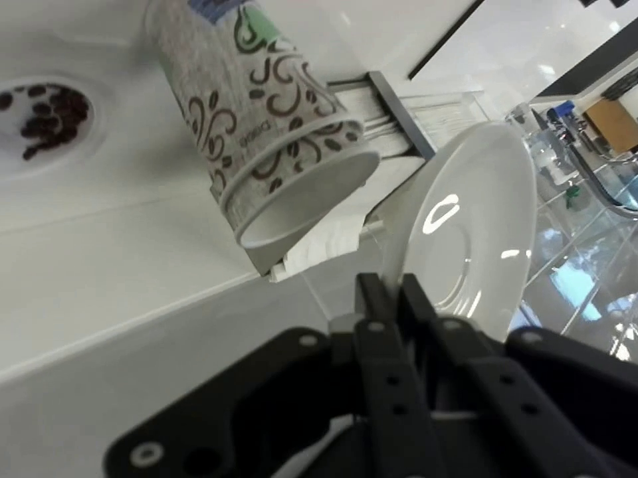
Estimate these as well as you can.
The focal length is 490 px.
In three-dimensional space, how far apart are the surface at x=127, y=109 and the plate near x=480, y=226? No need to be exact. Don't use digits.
Twenty-four centimetres.
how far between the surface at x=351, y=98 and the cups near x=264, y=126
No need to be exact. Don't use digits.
Twenty-five centimetres.
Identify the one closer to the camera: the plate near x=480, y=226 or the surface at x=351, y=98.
The plate near x=480, y=226.
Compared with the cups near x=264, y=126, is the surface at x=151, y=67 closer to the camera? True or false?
False.
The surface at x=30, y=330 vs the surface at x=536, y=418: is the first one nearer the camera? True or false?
False.
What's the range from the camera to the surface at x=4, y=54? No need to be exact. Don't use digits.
Twenty-three centimetres.
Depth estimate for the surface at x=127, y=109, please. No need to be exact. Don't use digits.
Thirty-two centimetres.
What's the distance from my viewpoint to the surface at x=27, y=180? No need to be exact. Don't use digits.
Thirty-one centimetres.
